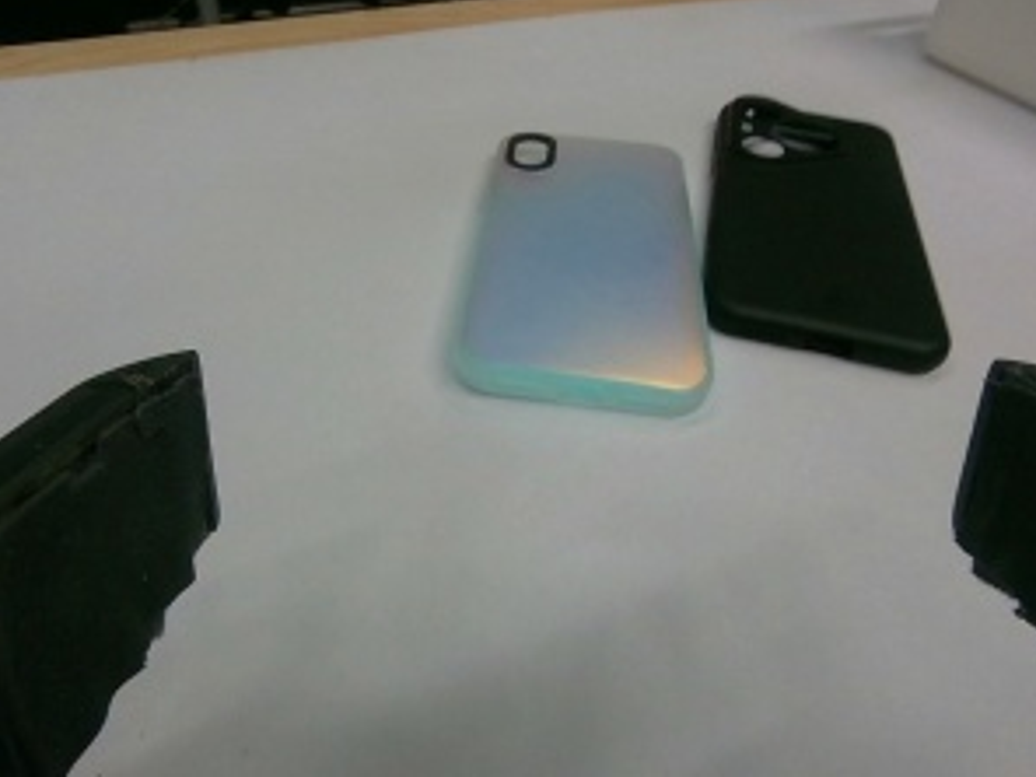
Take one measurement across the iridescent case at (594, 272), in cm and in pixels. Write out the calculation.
True span ≈ 7.6 cm
Endpoints: (470, 258), (699, 285)
Apparent span = √((699 - 470)² + (285 - 258)²) = 231 px
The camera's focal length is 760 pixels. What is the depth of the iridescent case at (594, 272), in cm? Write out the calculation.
Distance = focal length × true span / apparent span = 760 × 7.6 / 231 = 25.0 cm
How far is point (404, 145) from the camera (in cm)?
31.7
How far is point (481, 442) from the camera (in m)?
0.203
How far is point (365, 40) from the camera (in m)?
0.399
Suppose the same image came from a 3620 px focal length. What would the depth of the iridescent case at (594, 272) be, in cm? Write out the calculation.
Distance = focal length × true span / apparent span = 3620 × 7.6 / 231 = 119.1 cm
